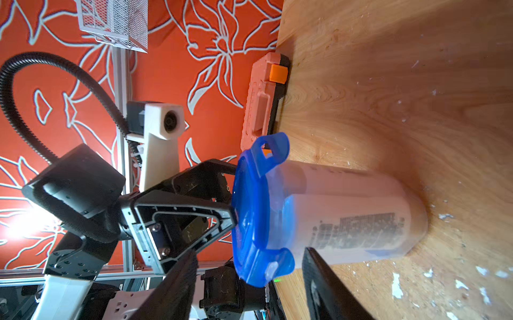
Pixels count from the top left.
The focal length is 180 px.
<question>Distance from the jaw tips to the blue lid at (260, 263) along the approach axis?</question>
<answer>0.3 inches</answer>
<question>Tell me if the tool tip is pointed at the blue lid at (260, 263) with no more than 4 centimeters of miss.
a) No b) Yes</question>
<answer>b</answer>
